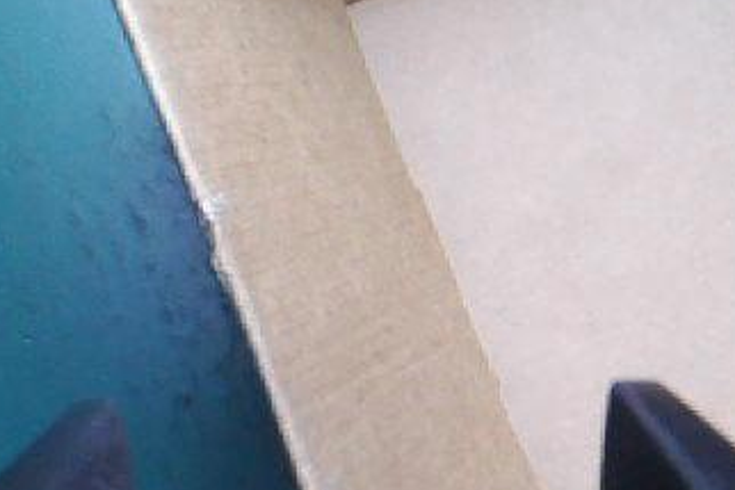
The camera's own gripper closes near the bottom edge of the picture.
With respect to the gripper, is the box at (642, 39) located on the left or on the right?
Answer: right
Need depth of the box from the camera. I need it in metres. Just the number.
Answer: 0.342
